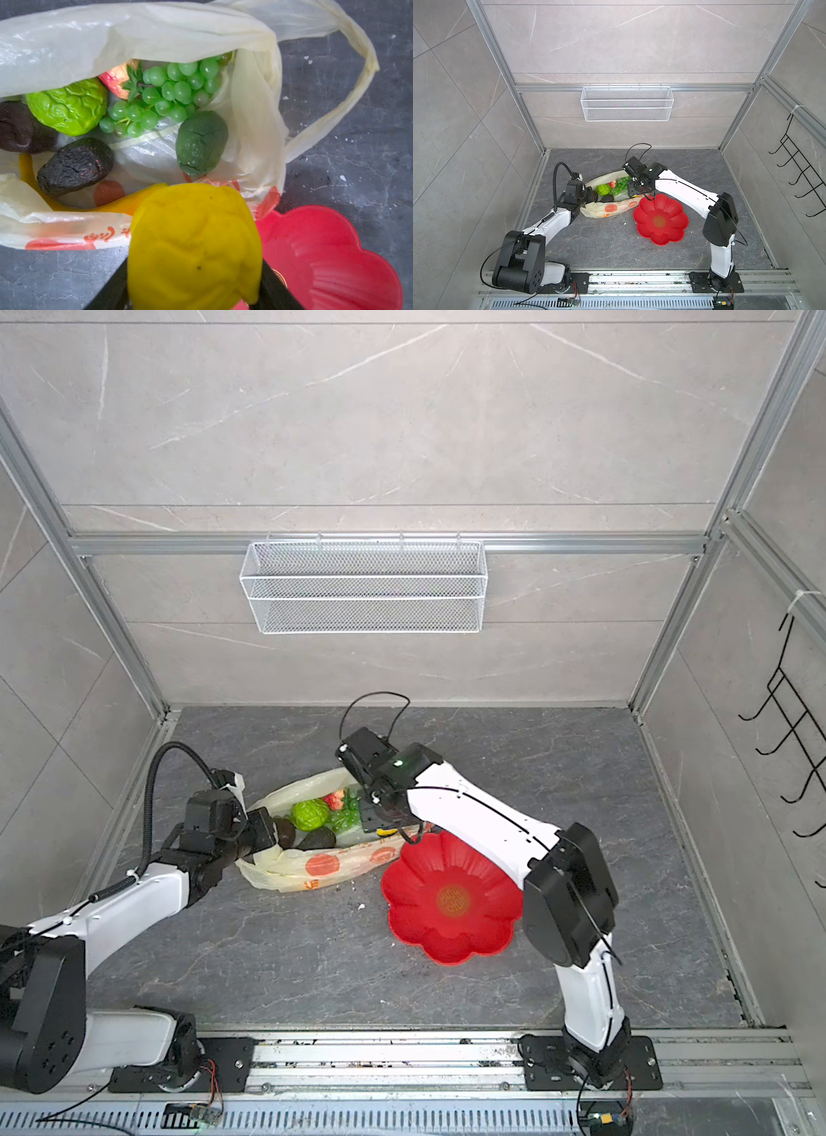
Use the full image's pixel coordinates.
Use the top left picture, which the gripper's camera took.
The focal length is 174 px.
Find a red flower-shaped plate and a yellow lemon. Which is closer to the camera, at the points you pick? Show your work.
Red flower-shaped plate: pixel (335, 255), depth ≈ 20.5 cm
Yellow lemon: pixel (192, 228), depth ≈ 6.9 cm
Depths: 6.9 < 20.5
Closer to the camera: yellow lemon
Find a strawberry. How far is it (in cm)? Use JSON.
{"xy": [117, 77], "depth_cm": 18.2}
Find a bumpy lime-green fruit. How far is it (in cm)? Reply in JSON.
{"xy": [66, 106], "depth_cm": 17.4}
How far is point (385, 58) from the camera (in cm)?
22.0
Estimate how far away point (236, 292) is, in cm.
6.8
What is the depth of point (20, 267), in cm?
24.0
